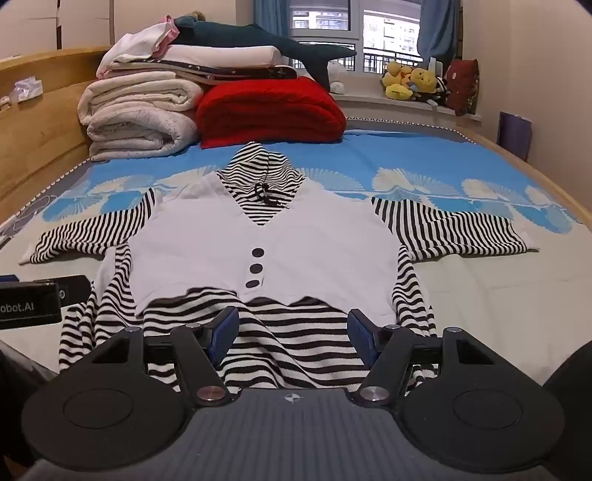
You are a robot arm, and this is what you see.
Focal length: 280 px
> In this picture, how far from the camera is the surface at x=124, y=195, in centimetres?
Depth: 67.4 centimetres.
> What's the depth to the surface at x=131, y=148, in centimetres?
Roughly 96.3 centimetres from the viewpoint.
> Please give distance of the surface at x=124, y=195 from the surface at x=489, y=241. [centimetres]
Around 91.5 centimetres.
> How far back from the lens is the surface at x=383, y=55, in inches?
I'd estimate 72.3 inches.
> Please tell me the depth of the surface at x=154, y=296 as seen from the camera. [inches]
The camera is 13.4 inches from the surface at x=154, y=296.
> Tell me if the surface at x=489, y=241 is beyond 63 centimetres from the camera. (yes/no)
No.
